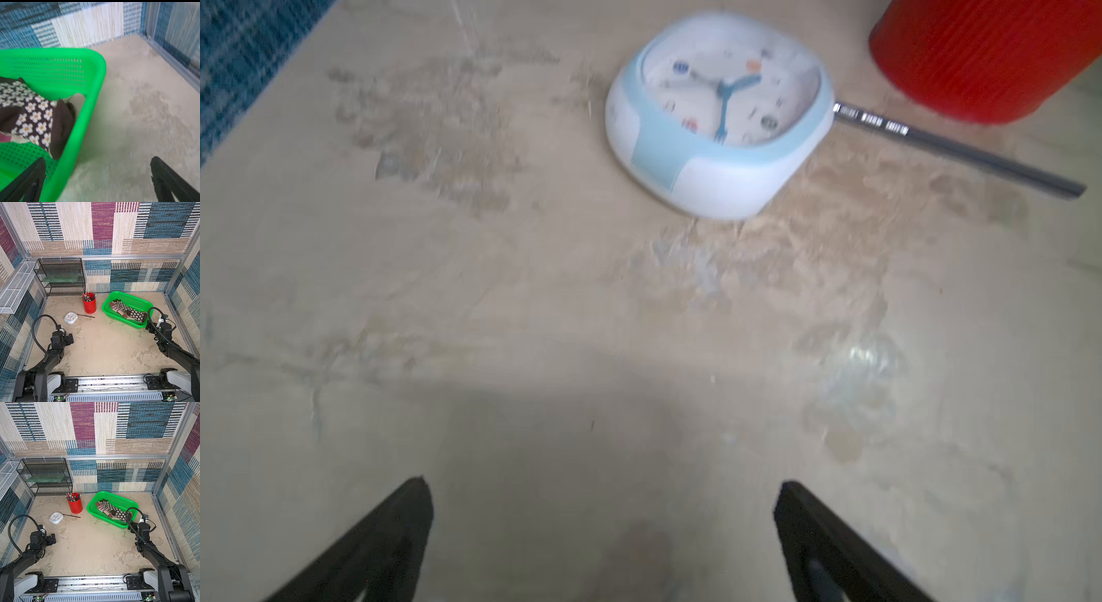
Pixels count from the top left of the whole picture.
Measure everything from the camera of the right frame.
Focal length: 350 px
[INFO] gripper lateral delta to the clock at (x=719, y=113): right 5 cm
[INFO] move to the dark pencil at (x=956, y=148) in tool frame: right 19 cm, then up 7 cm, then forward 15 cm
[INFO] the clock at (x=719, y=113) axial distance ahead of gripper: 11 cm
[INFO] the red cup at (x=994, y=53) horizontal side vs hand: right
